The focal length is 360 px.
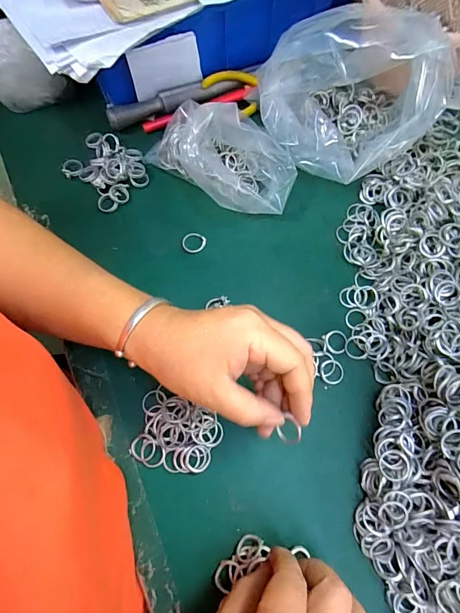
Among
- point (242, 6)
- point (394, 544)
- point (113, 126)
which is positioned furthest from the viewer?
point (113, 126)

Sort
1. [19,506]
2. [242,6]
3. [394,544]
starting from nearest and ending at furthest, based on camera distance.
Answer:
1. [19,506]
2. [394,544]
3. [242,6]

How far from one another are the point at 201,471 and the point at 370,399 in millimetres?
154

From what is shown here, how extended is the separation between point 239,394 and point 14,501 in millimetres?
124

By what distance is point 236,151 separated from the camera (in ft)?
1.198

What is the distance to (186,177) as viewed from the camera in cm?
37.6

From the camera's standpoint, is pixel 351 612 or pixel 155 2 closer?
pixel 351 612

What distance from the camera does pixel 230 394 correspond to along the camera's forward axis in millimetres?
213

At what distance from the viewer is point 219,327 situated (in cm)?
21.4

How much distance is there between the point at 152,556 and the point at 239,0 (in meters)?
0.484

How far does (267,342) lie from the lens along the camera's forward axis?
0.687 ft

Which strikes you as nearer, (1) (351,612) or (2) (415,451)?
(1) (351,612)

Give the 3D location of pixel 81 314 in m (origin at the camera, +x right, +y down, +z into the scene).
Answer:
(-0.098, 0.006, 0.239)

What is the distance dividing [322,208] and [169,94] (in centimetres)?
21.0

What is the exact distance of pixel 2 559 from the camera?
0.520 feet

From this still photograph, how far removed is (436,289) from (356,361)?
8.8 cm

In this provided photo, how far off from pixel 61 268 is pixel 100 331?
0.055 meters

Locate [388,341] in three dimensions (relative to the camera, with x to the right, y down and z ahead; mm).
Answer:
(138, 31, 305)

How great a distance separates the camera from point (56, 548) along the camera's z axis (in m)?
0.182

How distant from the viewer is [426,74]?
0.996ft

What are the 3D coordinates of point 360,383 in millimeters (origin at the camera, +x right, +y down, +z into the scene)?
(115, 68, 306)

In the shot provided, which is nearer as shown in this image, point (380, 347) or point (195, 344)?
point (195, 344)

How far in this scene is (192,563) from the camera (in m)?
0.261
